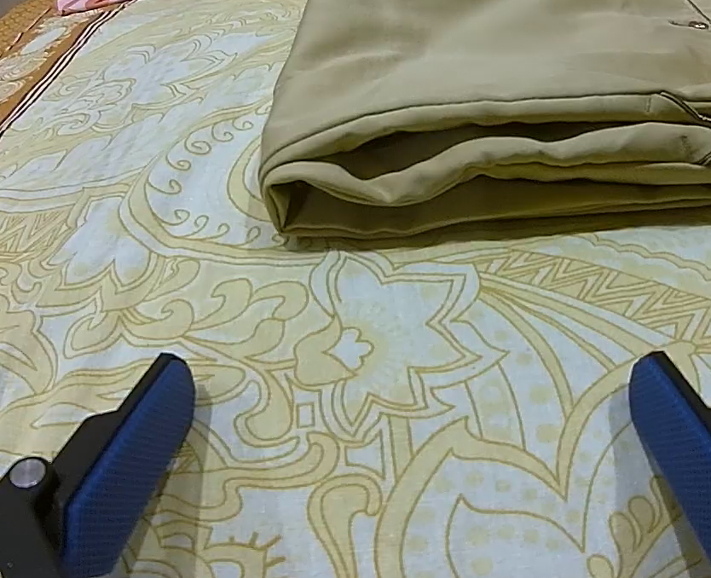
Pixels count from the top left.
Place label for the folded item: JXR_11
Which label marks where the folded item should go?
JXR_11
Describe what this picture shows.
A folded khaki garment lies on a white and yellow floral sheet, with two blue-padded gripper fingers in the foreground.
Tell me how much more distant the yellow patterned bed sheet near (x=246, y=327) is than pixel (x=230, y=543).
About 3.7 cm.
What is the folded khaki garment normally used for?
It is worn on the body as clothing.
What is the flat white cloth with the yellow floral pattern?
A patterned bed sheet
